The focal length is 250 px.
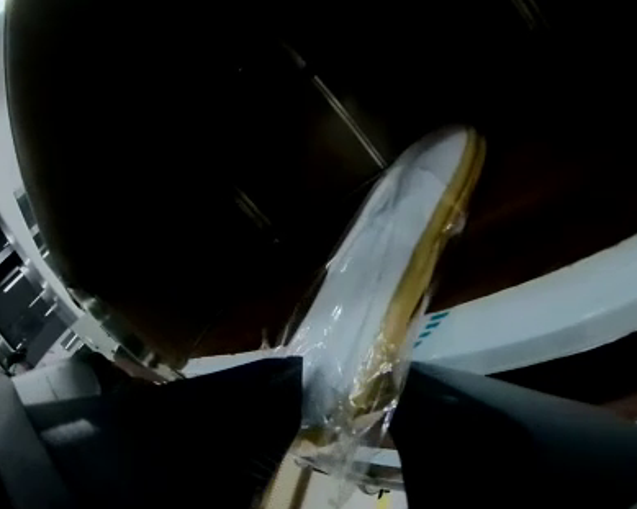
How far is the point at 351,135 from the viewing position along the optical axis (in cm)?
43.1

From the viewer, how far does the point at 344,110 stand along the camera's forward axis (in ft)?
1.338

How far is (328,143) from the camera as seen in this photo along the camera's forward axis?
46.1 cm

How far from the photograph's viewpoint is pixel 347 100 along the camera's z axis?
0.394 meters

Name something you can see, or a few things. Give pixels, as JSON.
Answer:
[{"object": "slipper", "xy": [395, 269]}]

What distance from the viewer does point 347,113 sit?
0.409 m

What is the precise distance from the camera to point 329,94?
398 mm
